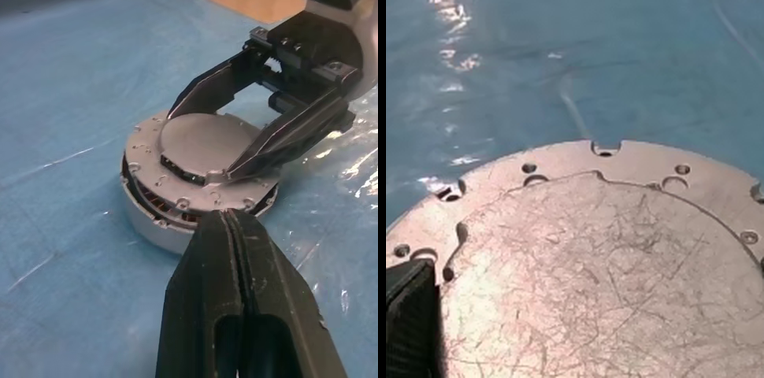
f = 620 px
Q: Can you tell how far the lid near 609,312 is from the camera? Answer in centimetres. Just the number.
A: 9.6
Q: For pixel 424,227 and pixel 640,136, which is farther from the camera?
A: pixel 640,136
Q: What's the camera's distance to pixel 504,137? Answer in centimetres. Just the number.
A: 20.0
Q: What's the distance from my viewpoint to pixel 544,115? Answer in centimetres. Just the number.
A: 20.8
Q: Depth estimate for pixel 675,63, please. Answer in centimetres. Just the number.
A: 23.0
Q: I'd like the distance from the camera to pixel 404,340. Answer in centimetres. Just the number.
A: 8.3
